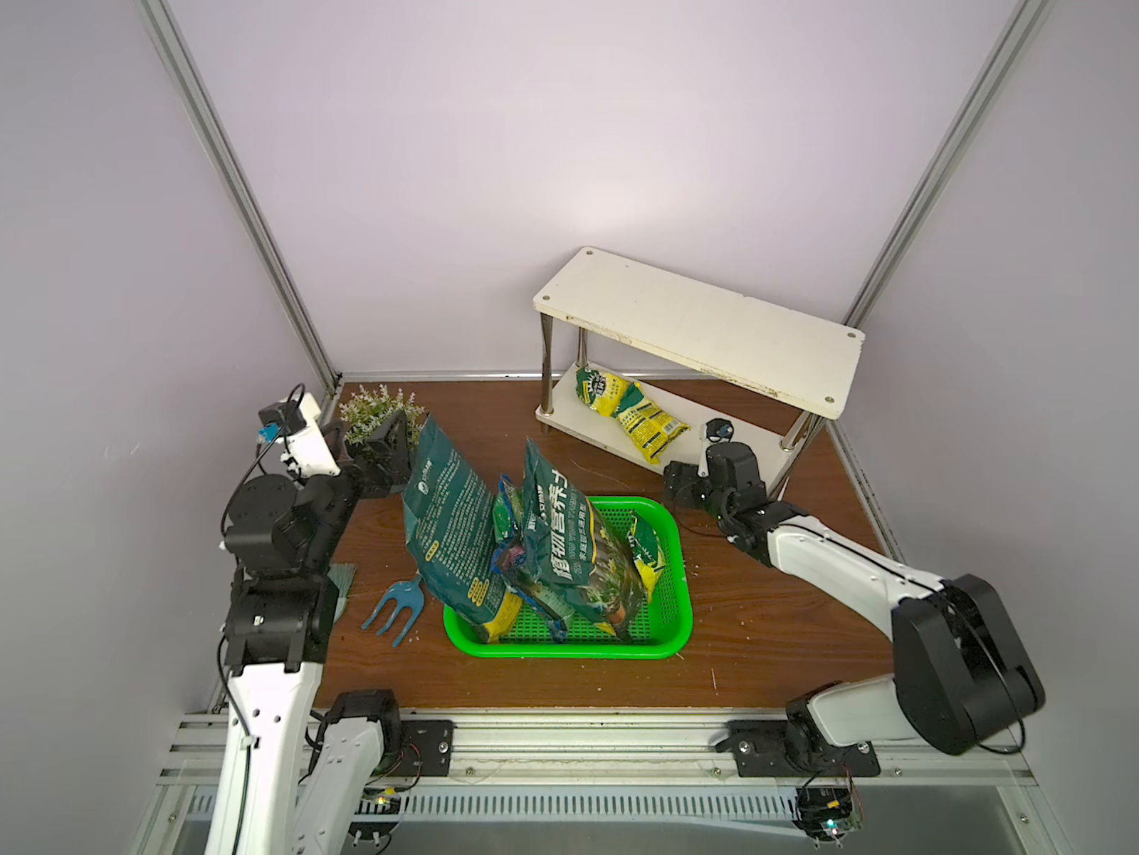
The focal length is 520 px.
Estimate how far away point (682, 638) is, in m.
0.760
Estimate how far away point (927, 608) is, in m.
0.447
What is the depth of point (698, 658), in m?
0.827
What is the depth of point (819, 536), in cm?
57.9
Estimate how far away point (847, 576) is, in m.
0.522
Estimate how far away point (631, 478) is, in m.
1.042
